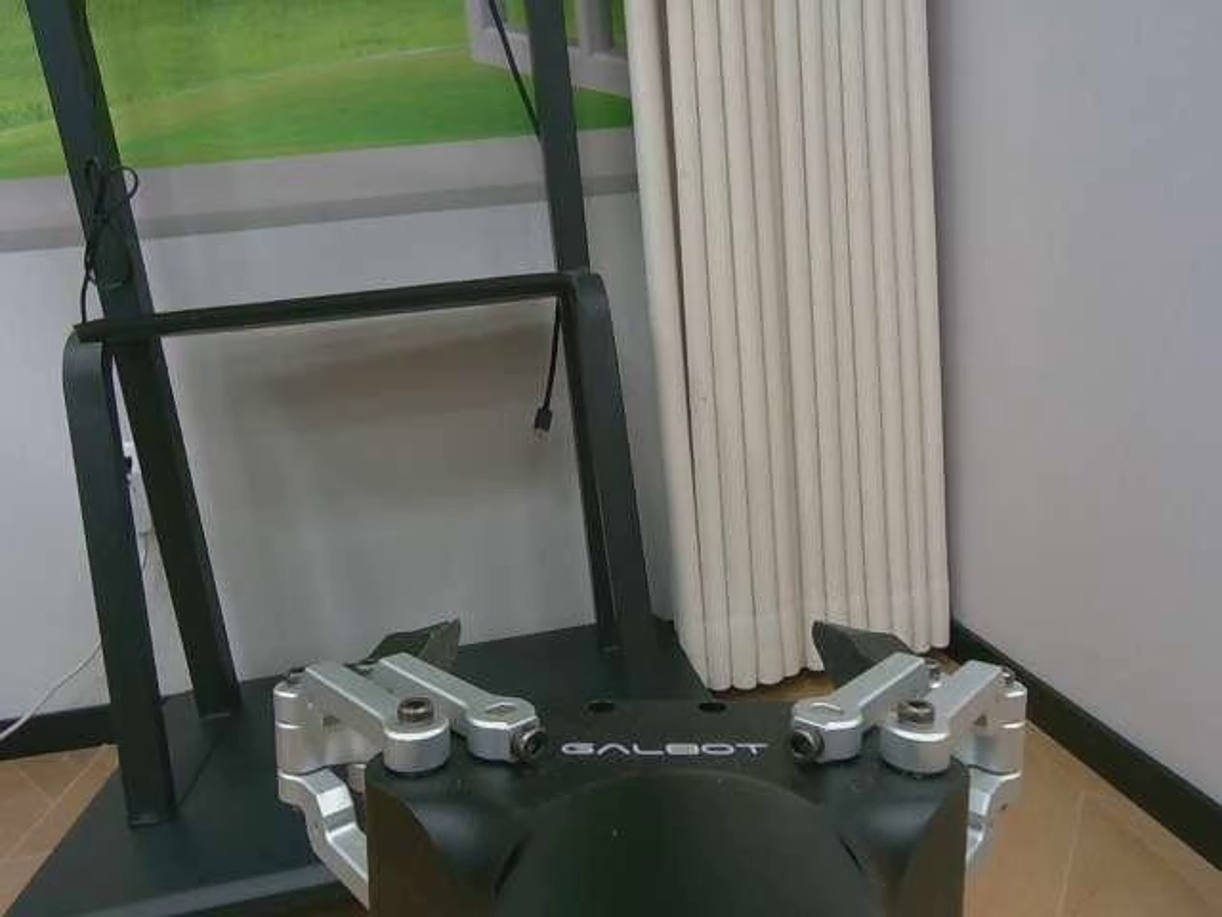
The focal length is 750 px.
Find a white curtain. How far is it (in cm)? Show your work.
Position in the image: (802, 325)
Opposite edges: (653, 346), (937, 332)
Size in the image = √((937 - 653)² + (346 - 332)²) = 284 px
Physical size ≈ 37.0 cm
Depth = focal length · physical size / size in the image = 750 · 37.0 / 284 = 97.7 cm
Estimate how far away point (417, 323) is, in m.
1.021
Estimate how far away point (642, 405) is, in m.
1.061
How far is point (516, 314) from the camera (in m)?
1.035
